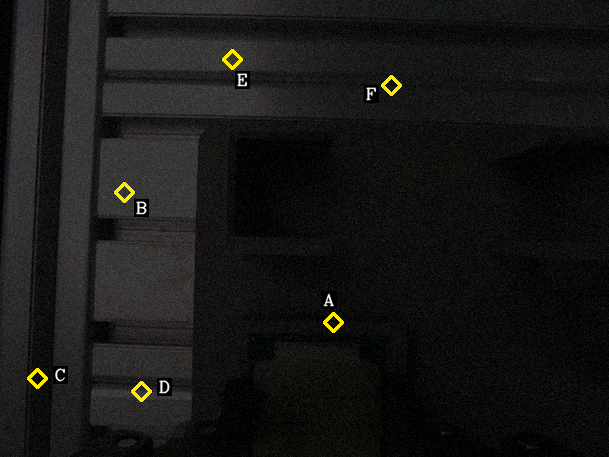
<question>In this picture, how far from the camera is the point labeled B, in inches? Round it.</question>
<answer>Approx. 7 inches</answer>
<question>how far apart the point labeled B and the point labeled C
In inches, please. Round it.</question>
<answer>Approx. 3 inches</answer>
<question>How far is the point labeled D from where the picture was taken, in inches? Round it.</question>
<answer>Approx. 7 inches</answer>
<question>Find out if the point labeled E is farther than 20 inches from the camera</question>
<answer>Nope</answer>
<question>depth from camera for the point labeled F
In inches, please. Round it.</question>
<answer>Approx. 7 inches</answer>
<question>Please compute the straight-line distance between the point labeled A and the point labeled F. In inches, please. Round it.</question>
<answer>Approx. 4 inches</answer>
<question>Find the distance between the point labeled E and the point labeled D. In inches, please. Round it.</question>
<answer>Approx. 5 inches</answer>
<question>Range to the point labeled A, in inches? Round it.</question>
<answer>Approx. 6 inches</answer>
